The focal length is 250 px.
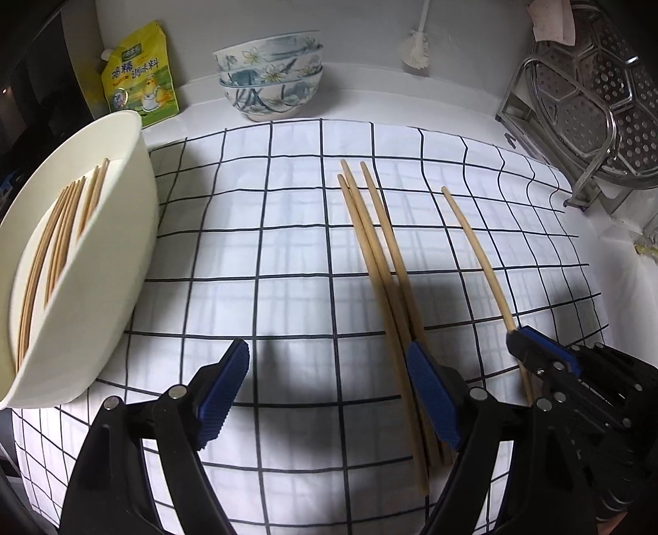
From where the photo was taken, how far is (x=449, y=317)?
150 mm

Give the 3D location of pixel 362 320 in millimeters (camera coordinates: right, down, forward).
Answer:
(20, 26, 147)

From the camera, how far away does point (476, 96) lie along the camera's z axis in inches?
11.60

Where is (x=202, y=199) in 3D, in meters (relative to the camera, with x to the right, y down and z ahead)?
(-0.105, -0.064, 0.184)

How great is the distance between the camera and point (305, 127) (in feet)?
0.666

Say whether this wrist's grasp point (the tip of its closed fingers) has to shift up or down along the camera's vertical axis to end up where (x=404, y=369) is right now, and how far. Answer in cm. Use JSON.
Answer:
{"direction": "down", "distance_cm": 1.8}

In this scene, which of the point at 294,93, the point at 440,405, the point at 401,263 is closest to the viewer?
the point at 440,405

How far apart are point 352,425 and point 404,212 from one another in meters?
0.154

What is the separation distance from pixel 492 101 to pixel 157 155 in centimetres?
51.9

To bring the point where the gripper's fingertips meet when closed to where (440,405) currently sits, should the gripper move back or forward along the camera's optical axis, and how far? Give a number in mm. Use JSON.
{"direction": "back", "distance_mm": 56}

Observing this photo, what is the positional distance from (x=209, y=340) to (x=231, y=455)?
7.0 centimetres

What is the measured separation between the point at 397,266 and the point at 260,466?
14.9 cm

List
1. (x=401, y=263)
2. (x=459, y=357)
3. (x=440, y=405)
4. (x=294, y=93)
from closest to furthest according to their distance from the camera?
(x=440, y=405) < (x=459, y=357) < (x=401, y=263) < (x=294, y=93)

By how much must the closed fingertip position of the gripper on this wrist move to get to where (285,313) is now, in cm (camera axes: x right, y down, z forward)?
(-2.6, -1.3, 1.6)

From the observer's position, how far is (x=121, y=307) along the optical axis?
0.115 metres

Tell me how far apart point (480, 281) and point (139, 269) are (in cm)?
23.9

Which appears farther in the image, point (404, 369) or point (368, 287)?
point (368, 287)

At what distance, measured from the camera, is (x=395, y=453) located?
11.2 cm

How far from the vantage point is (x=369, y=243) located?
0.170 metres

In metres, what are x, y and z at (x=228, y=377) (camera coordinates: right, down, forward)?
(-0.039, 0.040, 0.088)

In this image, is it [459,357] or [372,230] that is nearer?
[459,357]

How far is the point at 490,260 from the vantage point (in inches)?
6.76

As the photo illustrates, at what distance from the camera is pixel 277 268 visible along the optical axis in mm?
159

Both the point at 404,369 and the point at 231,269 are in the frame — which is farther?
the point at 231,269

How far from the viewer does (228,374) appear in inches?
3.47

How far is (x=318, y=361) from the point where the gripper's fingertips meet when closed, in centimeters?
1.5

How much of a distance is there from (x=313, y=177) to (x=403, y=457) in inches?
8.34
